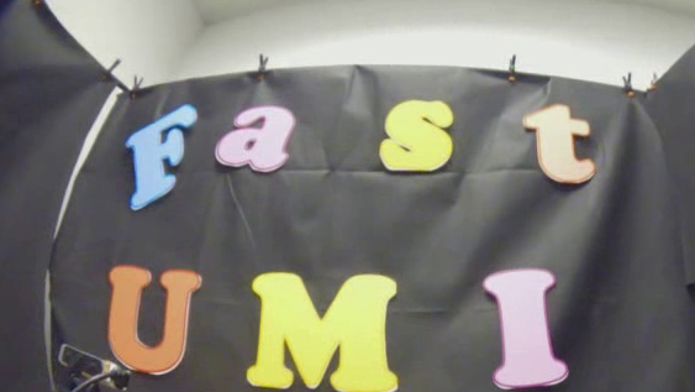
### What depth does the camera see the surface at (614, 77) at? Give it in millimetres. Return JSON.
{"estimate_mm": 1200}

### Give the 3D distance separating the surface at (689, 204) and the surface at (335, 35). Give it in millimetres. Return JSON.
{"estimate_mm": 1477}

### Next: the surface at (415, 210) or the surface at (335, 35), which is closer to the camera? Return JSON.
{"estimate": "surface at (415, 210)"}

